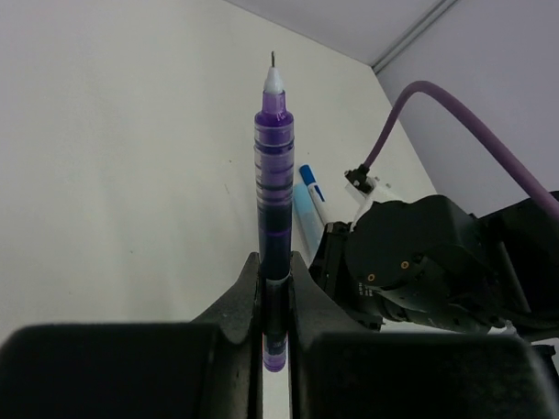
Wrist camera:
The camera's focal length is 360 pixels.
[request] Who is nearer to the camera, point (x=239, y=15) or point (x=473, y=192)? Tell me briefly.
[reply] Point (x=239, y=15).
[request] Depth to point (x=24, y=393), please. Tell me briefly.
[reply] Close to 31 millimetres.
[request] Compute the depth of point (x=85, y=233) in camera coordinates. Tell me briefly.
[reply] Maybe 310 millimetres.
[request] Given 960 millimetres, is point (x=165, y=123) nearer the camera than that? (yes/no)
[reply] yes
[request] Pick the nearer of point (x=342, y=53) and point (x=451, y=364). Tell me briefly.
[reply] Point (x=451, y=364).
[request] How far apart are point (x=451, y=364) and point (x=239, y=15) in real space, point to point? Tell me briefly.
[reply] Close to 740 millimetres.
